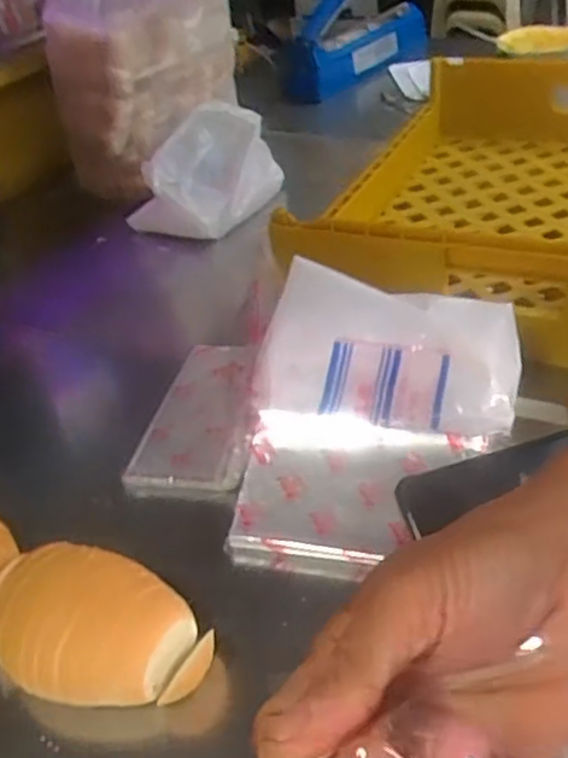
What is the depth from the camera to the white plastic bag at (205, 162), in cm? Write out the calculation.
Opposite edges: (143, 172), (283, 172)
True size across the view: about 19.2 cm
Size in pixels = 283 - 143 = 140 px
Focal length: about 770 px
Depth = focal length * true size / size in pixels = 770 * 19.2 / 140 = 105.6 cm
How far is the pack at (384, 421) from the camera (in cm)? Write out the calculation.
Opposite edges: (406, 294), (343, 578)
True size across the view: about 22.9 cm
Size in pixels = sqrt((406 - 343)^2 + (578 - 294)^2) = 291 px
Depth = focal length * true size / size in pixels = 770 * 22.9 / 291 = 60.6 cm
